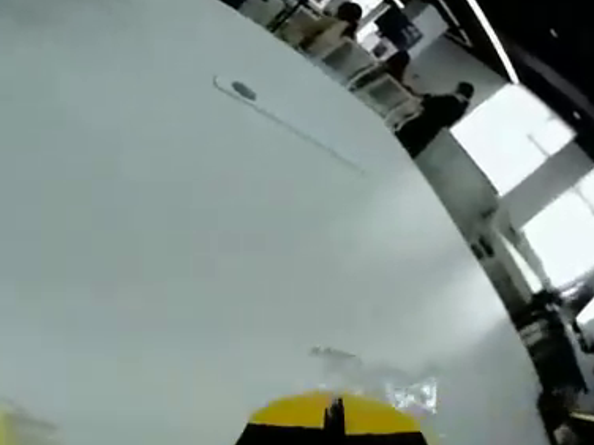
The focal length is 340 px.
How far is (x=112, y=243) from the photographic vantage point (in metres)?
0.158

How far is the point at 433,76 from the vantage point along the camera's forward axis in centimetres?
535.7

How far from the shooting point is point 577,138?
3.465 metres

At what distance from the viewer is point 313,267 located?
0.880 feet

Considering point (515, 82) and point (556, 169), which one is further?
point (515, 82)

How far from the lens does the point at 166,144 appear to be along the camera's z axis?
0.240 metres

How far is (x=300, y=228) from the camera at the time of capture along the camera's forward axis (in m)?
0.295

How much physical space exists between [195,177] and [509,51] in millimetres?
5519

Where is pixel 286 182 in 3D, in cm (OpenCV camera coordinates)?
(-1.0, -4.0, 33.1)

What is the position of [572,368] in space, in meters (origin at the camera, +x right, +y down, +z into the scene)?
(0.659, 0.353, 0.547)

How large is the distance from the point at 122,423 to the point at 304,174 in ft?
1.020

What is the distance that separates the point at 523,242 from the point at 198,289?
474.4cm

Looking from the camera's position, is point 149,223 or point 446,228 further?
point 446,228

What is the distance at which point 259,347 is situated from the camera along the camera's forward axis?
7.06 inches

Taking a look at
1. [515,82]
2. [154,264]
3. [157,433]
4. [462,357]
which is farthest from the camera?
[515,82]

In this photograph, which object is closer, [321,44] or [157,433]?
[157,433]

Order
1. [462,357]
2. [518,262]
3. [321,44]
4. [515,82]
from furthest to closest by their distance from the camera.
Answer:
[515,82], [321,44], [518,262], [462,357]

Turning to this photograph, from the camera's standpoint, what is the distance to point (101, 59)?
0.244 metres

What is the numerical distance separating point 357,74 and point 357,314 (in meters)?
2.611

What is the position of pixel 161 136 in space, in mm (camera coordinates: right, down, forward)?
(-107, -67, 242)

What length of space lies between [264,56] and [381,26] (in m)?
3.127

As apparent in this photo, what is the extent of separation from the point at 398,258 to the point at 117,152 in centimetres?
33.4

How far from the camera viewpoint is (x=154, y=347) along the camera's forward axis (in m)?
0.138
